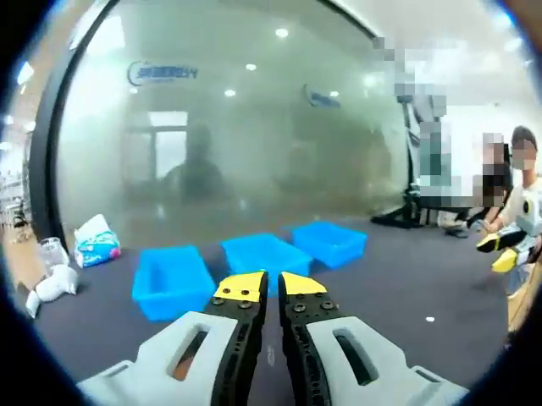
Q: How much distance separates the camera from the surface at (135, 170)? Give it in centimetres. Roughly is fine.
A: I'd say 38 cm.
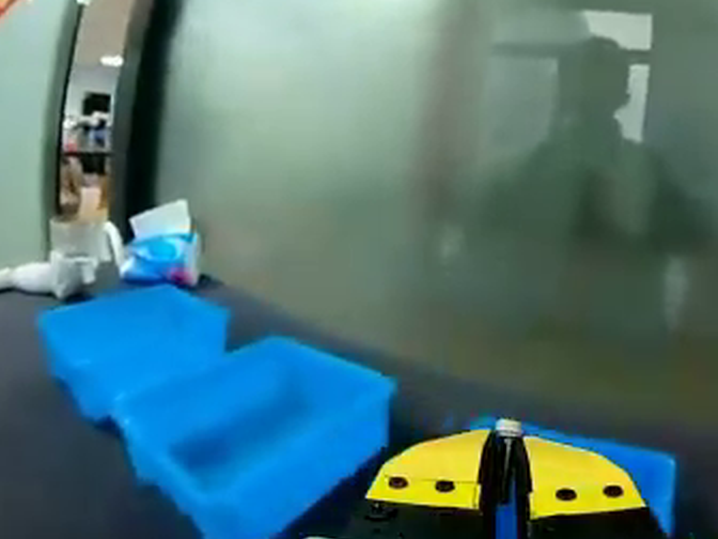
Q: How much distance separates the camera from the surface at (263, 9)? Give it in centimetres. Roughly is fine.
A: I'd say 56 cm.
